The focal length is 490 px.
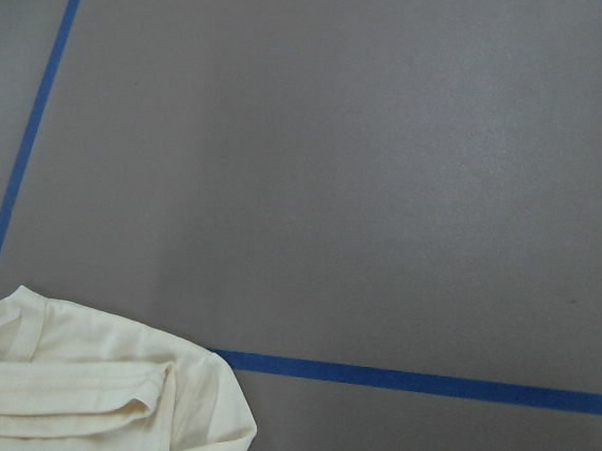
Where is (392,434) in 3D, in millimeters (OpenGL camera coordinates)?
(48, -110, -257)

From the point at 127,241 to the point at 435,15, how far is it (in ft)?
0.86

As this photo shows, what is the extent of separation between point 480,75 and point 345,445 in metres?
0.24

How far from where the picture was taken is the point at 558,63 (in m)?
0.32

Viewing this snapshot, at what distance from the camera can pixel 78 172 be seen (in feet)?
1.10

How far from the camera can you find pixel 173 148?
33.3 cm

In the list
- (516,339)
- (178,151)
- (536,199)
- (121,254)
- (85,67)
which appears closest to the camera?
(516,339)

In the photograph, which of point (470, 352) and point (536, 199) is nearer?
point (470, 352)

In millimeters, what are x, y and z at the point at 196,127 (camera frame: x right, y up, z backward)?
(-73, 68, -336)

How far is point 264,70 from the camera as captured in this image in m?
0.34

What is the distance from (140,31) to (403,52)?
0.659 feet

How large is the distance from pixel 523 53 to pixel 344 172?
143mm

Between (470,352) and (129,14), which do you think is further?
(129,14)

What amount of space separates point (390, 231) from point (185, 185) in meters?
0.14

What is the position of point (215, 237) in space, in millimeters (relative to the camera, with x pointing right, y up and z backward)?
(-54, -7, -307)

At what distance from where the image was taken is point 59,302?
30.0 cm

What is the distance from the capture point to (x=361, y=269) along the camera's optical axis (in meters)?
0.29

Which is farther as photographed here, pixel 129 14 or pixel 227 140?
pixel 129 14

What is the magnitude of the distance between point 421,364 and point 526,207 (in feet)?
0.36

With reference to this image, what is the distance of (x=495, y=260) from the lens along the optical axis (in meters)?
0.28

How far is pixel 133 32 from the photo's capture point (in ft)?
1.23

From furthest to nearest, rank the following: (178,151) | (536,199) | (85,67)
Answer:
(85,67) → (178,151) → (536,199)

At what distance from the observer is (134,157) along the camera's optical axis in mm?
334
